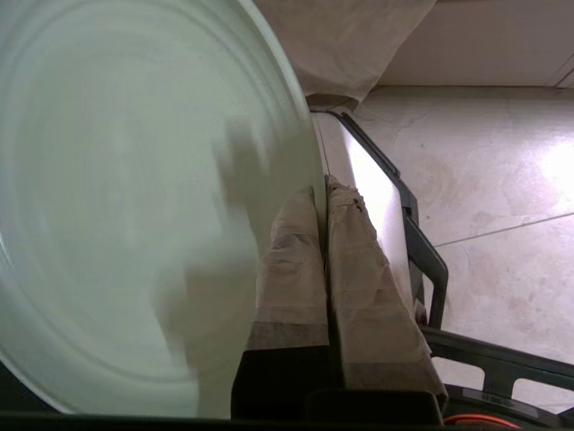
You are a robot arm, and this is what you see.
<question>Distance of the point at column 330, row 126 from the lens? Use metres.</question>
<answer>0.541 m</answer>
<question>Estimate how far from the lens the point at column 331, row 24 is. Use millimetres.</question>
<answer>379 mm</answer>
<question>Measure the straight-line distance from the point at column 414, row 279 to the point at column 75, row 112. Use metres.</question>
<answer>0.493 m</answer>
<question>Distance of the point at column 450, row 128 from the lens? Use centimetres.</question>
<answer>69.5 cm</answer>
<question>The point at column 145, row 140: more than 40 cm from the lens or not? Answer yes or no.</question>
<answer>no</answer>
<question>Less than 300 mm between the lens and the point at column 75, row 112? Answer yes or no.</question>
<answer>yes</answer>
